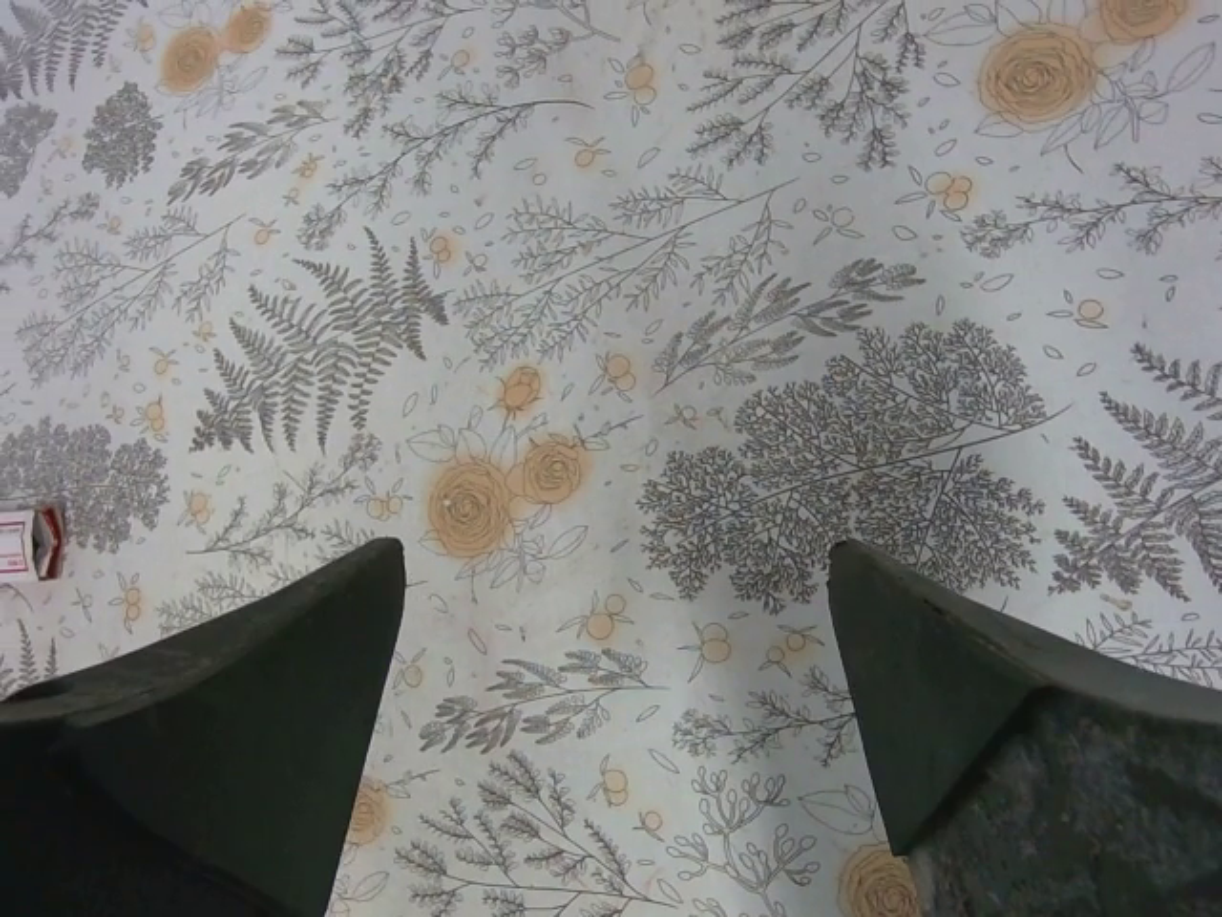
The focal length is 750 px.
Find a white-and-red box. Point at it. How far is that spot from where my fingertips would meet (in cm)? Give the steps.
Where the fingertips would meet: pixel (614, 560), depth ≈ 14.9 cm
White-and-red box: pixel (31, 533), depth ≈ 38.1 cm
Forward = object depth - fingertip depth = 38.1 - 14.9 = 23.2 cm
Right of the fingertips ≈ -30.2 cm
Down from the fingertips ≈ 1.6 cm
Total distance = √(forward² + right² + down²) = √(23.2² + (-30.2)² + 1.6²) = 38.1 cm
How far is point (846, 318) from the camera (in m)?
0.29
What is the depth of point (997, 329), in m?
0.27
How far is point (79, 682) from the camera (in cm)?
7.9
